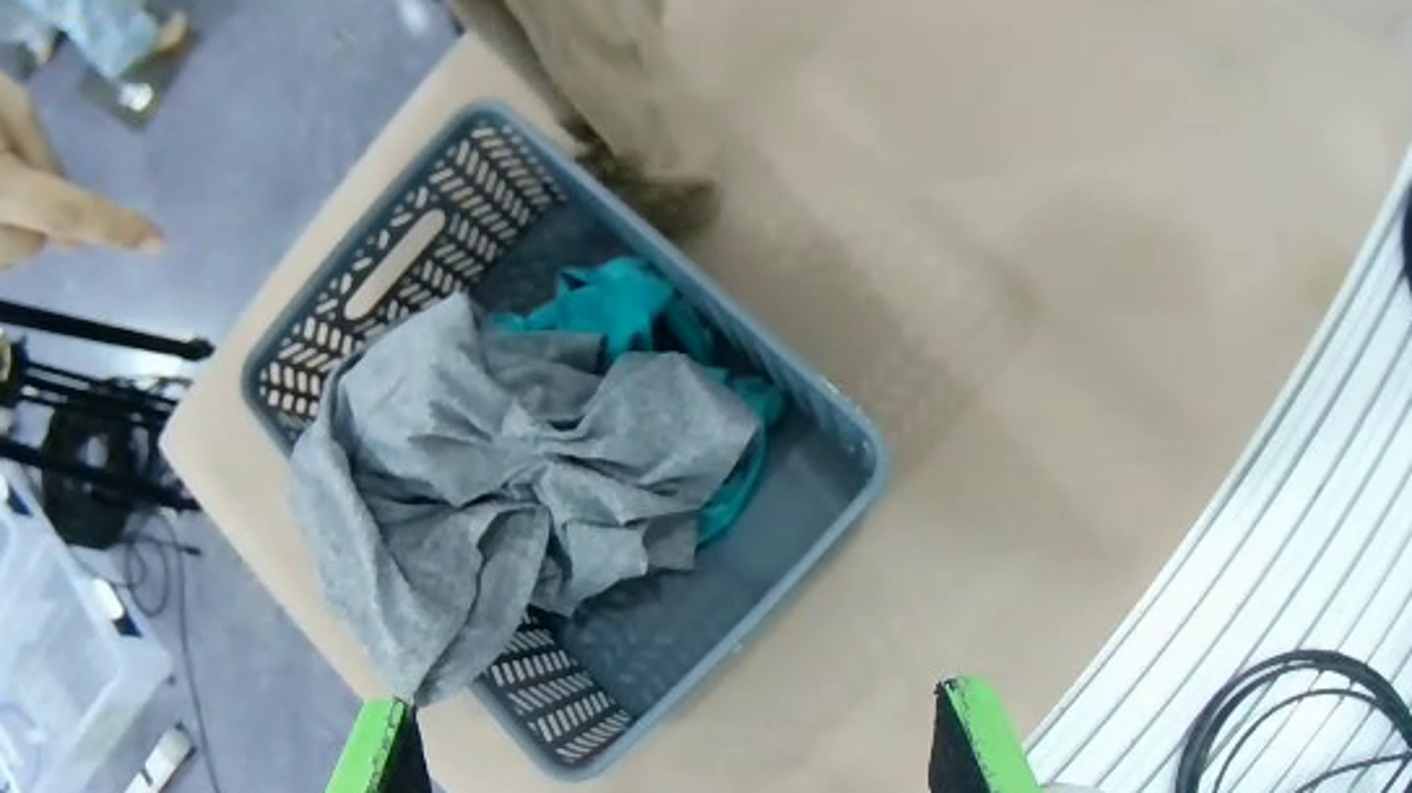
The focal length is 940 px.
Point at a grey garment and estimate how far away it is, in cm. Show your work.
Position in the image: (484, 479)
Opposite edges: (318, 565), (694, 364)
Span in pixels = √((694 - 318)² + (565 - 364)²) = 426 px
True span ≈ 21.6 cm
Distance = focal length · true span / span in pixels = 940 · 21.6 / 426 = 47.7 cm
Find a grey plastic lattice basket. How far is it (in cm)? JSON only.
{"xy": [495, 211], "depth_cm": 57.5}
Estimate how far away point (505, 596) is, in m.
0.448
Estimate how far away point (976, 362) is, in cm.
52.2
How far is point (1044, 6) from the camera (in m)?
0.541
